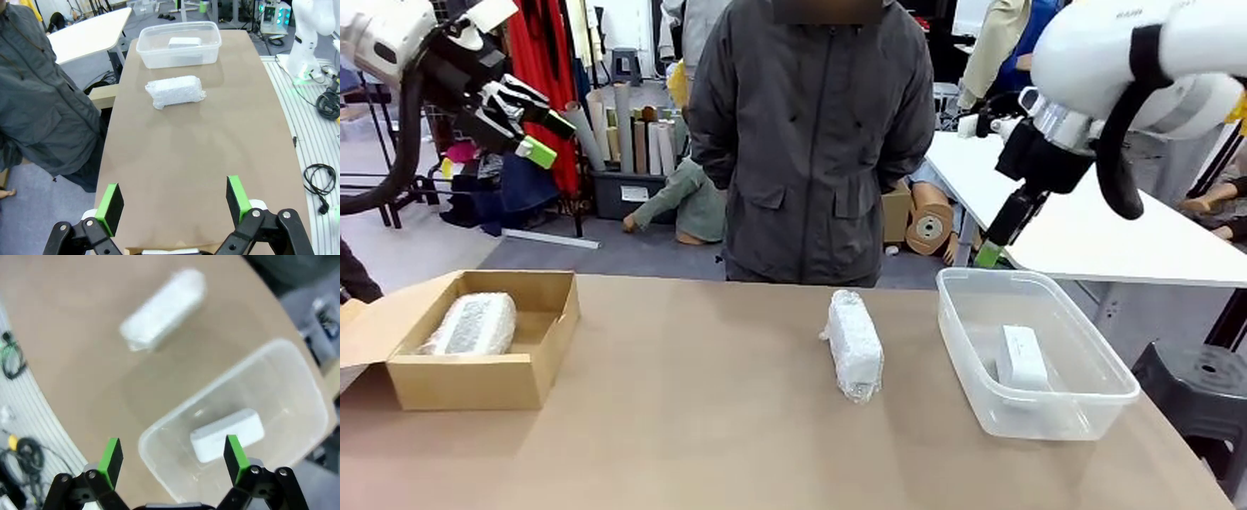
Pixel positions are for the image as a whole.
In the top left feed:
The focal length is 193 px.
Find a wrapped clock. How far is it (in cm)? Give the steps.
Pixel: (175, 90)
Edge pixels: (151, 96), (201, 85)
Span in pixels = √((201 - 151)² + (96 - 85)²) = 51 px
True span ≈ 16.3 cm
Depth = focal length · true span / span in pixels = 193 · 16.3 / 51 = 61.7 cm
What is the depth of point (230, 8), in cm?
247.7
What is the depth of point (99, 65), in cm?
241.1
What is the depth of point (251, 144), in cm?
53.3
